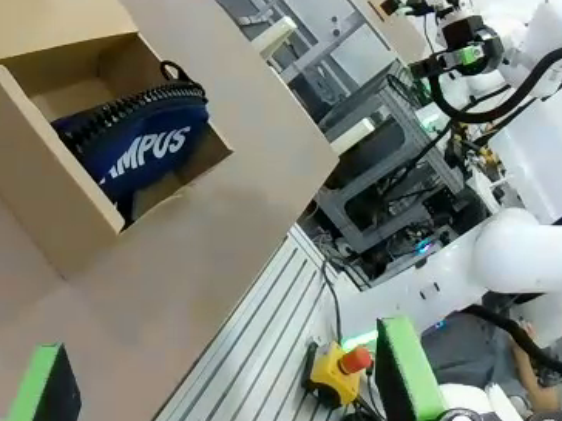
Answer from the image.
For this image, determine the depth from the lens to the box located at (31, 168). About 427 mm from the camera.
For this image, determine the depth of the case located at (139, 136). About 486 mm from the camera.
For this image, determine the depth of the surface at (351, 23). About 2520 mm from the camera.
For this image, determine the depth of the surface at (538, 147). About 2526 mm from the camera.
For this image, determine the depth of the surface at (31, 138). About 414 mm from the camera.
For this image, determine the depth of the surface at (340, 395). About 860 mm from the camera.
